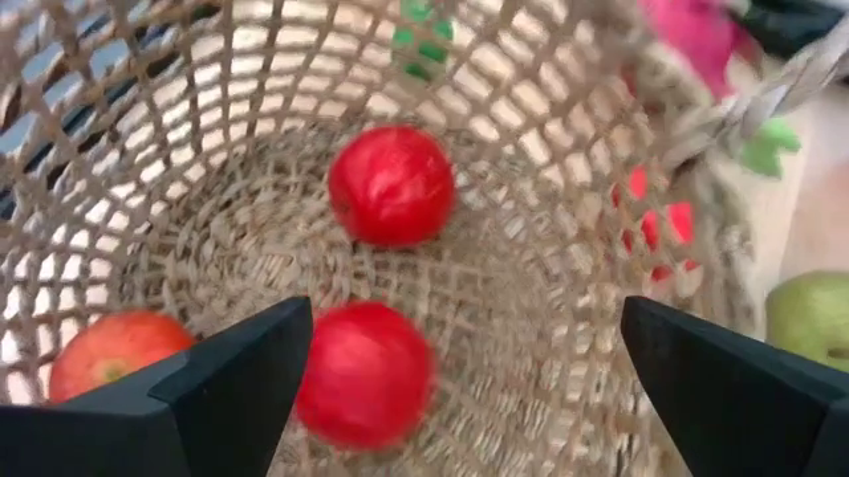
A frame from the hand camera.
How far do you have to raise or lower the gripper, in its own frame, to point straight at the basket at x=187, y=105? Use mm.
up: 45 mm
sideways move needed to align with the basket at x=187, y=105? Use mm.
left: 167 mm
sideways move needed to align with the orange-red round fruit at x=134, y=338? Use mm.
left: 168 mm
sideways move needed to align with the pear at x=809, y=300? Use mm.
right: 230 mm
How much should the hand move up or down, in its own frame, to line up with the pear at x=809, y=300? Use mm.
down: 70 mm
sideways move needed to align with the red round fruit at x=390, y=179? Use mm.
left: 32 mm
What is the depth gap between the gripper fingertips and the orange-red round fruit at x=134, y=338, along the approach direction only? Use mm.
100 mm
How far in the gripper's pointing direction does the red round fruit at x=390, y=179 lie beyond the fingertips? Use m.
0.151 m
